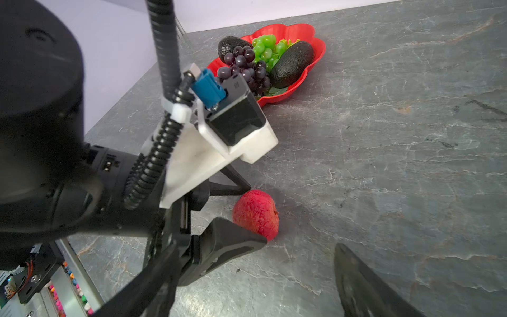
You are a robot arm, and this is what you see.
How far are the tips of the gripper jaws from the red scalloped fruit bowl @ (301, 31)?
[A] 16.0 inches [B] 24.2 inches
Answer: A
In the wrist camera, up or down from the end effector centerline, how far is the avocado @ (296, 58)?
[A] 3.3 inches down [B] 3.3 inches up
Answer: B
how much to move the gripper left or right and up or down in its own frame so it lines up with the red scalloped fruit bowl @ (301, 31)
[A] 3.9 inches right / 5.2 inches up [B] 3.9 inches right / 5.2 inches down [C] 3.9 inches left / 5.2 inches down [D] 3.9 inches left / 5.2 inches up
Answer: A
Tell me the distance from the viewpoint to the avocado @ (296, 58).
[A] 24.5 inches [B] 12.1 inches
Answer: B
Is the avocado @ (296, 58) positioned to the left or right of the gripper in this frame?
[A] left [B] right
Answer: B
